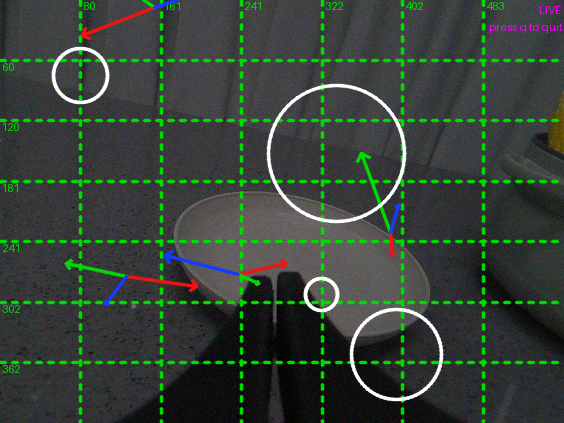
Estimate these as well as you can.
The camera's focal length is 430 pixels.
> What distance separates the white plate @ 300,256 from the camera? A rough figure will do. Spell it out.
thirty-seven centimetres
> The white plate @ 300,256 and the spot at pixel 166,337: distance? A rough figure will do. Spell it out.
fourteen centimetres
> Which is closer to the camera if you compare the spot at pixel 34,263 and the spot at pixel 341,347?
the spot at pixel 341,347
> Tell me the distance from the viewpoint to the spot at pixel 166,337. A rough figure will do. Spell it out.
twenty-six centimetres
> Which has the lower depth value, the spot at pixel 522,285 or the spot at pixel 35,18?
the spot at pixel 522,285
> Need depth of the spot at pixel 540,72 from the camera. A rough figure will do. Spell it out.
seventy-two centimetres
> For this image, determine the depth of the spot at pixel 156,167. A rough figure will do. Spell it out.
fifty-one centimetres
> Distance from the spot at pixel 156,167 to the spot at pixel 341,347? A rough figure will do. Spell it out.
forty-five centimetres
